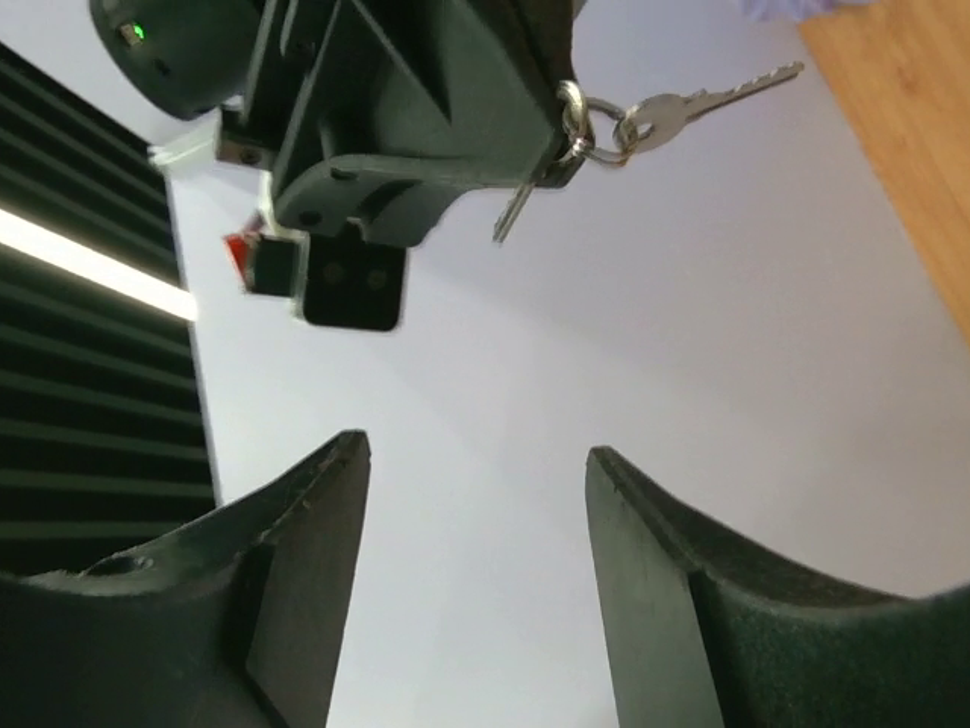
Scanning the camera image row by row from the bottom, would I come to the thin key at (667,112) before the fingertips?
Nope

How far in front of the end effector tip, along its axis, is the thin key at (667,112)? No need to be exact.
~0.03 m

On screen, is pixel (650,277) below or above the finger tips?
Above

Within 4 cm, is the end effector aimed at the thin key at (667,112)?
Nope

